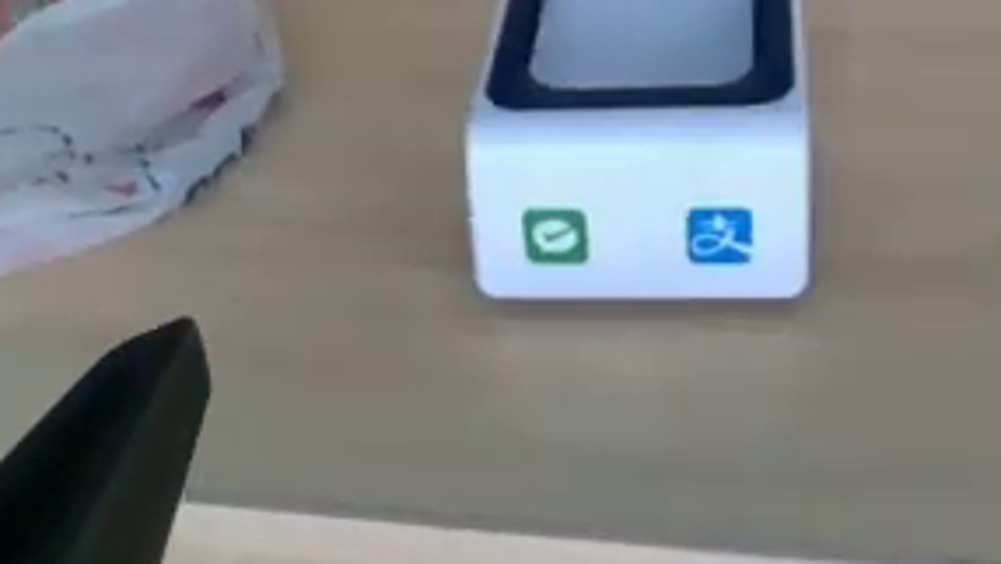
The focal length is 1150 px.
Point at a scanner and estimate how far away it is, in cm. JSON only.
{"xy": [642, 120], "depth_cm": 32.9}
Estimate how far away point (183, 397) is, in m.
0.12
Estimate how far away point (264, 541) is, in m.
0.32
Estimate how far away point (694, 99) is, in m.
0.33
